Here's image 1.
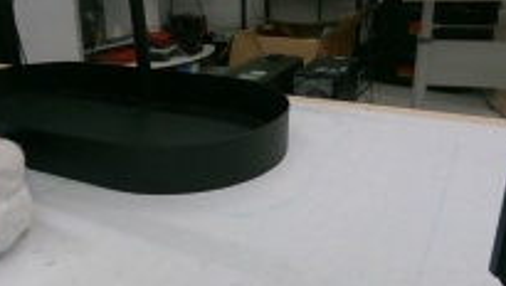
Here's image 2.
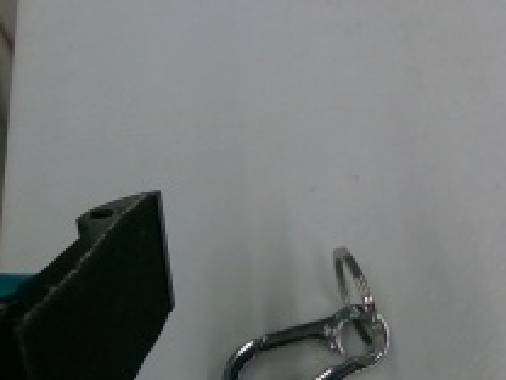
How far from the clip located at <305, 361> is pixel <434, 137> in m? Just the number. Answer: 0.09
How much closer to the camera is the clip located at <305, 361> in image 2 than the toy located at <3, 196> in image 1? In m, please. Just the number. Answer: 0.07
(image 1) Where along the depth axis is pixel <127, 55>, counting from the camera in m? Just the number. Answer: 2.98
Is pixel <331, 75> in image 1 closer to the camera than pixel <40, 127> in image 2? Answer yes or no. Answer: no
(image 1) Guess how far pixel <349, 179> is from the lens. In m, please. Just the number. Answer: 0.32
